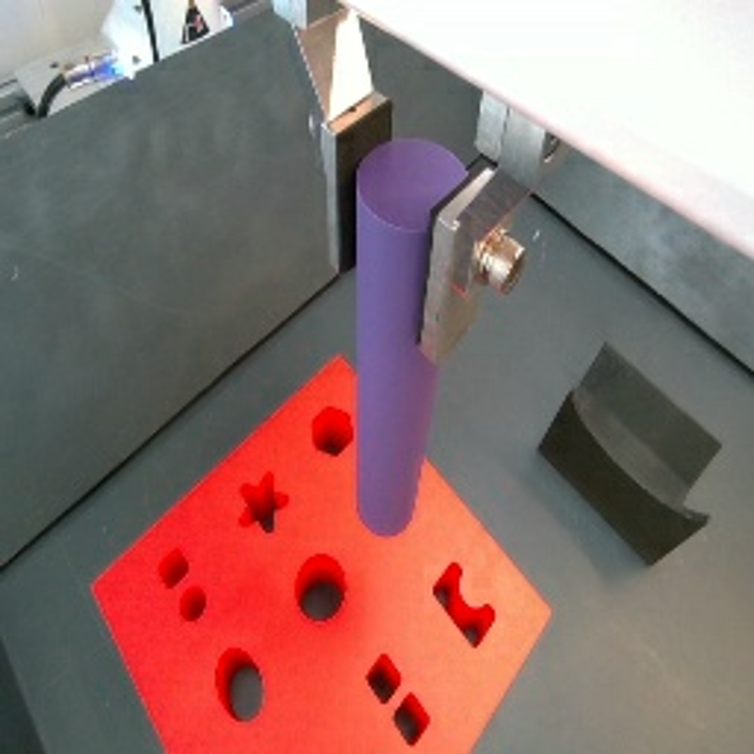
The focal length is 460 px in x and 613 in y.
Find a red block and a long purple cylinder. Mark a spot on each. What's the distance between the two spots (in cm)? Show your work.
Red block: at (298, 696), depth ≈ 29.3 cm
Long purple cylinder: at (390, 354), depth ≈ 16.0 cm
Difference in the image plane ≈ 16.6 cm
Depth difference = 29.3 − 16.0 = 13.3 cm
Straight-line distance = √(difference in the image plane² + depth difference²) = √(16.6² + 13.3²) = 21.3 cm
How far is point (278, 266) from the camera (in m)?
0.47
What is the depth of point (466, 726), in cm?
29.1
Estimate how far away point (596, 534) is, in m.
0.41
